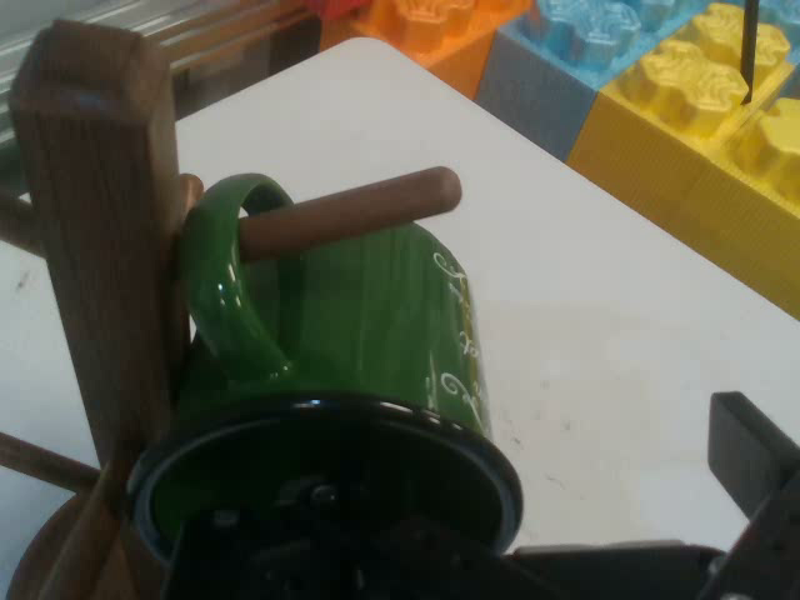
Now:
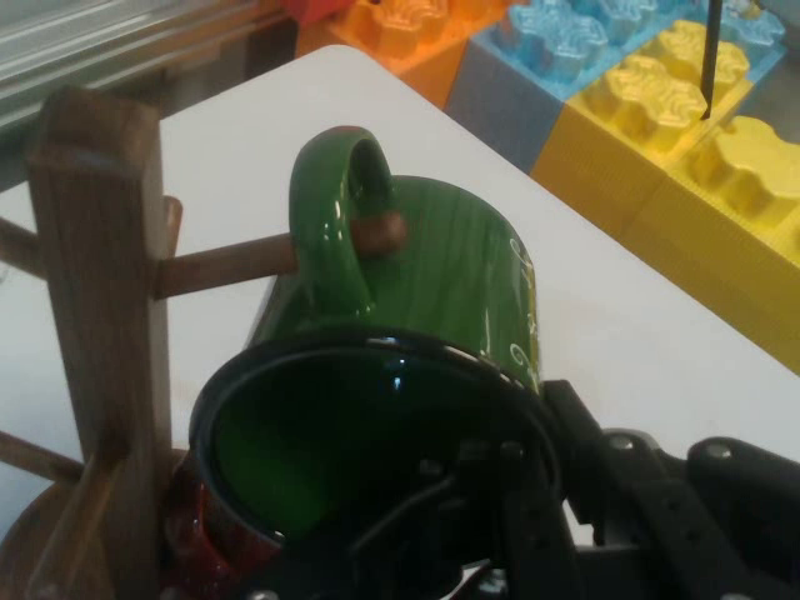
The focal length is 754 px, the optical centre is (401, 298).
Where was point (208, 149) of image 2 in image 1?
[232, 146]
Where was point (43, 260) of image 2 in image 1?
[39, 232]
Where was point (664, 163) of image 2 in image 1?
[706, 149]
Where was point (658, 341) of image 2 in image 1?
[713, 333]
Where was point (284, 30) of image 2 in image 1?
[308, 30]
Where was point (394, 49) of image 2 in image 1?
[420, 43]
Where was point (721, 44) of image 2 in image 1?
[760, 26]
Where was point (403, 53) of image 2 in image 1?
[429, 47]
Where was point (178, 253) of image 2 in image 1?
hidden
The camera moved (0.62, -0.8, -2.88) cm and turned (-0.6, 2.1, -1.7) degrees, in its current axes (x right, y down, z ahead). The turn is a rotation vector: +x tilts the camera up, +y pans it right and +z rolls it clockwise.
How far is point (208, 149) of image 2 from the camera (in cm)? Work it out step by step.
Same point in image 1: (232, 146)
Lens distortion: small
Without the rotation = (232, 146) rotated by (0.6, -2.1, 1.7) degrees = (207, 131)
Disparity in y = 131 - 149 = -18 px
Pixels from centre = 131 - 298 = -167 px
Depth = (focal length * move down - pixels from centre * move ahead) / disparity = (754 * (-0.8) - (-167) * (-2.88)) / (-18) = (-603.2 - 480.96) / (-18) = -1084.16 / (-18) = 60.2 cm
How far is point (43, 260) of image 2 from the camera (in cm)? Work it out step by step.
Same point in image 1: (39, 232)
Lens distortion: small
Without the rotation = (39, 232) rotated by (0.6, -2.1, 1.7) degrees = (6, 211)
Disparity in y = 211 - 260 = -49 px
Pixels from centre = 211 - 298 = -87 px
Depth = (focal length * move down - pixels from centre * move ahead) / disparity = (754 * (-0.8) - (-87) * (-2.88)) / (-49) = (-603.2 - 250.56) / (-49) = -853.76 / (-49) = 17.4 cm
